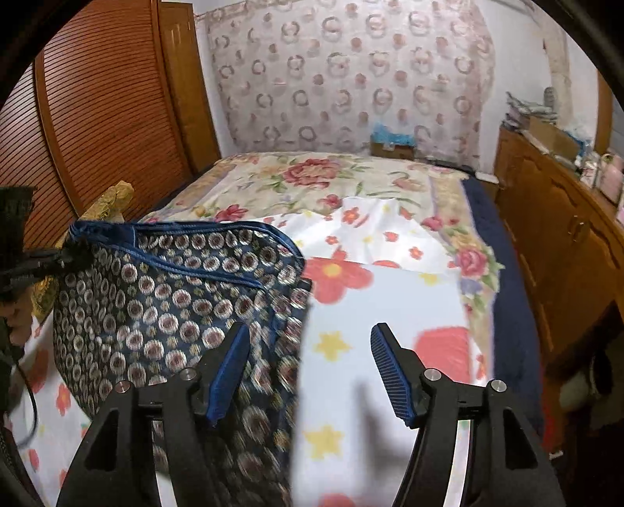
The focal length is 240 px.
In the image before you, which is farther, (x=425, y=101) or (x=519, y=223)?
(x=425, y=101)

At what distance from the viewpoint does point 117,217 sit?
368 millimetres

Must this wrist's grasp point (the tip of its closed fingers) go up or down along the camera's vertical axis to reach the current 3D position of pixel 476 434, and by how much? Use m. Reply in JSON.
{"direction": "down", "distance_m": 0.020}

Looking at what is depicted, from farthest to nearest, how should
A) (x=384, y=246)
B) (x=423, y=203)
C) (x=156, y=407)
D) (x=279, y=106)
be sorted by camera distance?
(x=279, y=106), (x=423, y=203), (x=384, y=246), (x=156, y=407)

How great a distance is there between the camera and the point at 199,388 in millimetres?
68

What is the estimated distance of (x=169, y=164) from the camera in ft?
3.292

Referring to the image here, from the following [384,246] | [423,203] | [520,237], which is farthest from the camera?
[520,237]

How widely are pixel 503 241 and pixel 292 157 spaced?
1040 mm

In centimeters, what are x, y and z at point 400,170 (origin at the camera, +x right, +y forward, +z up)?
(40.4, 100.7, 43.5)

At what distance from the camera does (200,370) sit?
76 millimetres

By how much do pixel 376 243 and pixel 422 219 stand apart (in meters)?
0.284

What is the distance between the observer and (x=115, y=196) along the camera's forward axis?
0.371 metres

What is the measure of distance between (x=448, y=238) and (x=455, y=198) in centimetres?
30.0

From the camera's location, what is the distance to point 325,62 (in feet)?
4.169

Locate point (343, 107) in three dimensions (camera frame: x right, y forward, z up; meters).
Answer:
(0.225, 1.498, 1.146)

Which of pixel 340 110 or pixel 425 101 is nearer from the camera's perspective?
pixel 425 101

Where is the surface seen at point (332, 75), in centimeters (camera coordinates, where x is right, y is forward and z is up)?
(14.2, 133.6, 134.6)

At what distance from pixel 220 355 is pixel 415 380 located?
0.073 meters

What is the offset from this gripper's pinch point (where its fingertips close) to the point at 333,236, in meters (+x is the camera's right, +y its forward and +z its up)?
(0.054, 0.504, 0.112)

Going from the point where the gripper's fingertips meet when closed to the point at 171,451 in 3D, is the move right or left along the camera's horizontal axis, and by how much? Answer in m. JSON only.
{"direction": "left", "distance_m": 0.037}

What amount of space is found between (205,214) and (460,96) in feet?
5.661

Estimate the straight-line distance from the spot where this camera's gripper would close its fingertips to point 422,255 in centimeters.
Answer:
46.3

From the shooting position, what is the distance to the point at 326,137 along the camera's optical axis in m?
1.698

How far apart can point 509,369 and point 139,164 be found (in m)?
1.445

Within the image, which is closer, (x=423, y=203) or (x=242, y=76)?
(x=423, y=203)

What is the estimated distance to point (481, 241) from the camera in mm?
624

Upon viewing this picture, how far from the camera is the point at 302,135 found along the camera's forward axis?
5.717ft
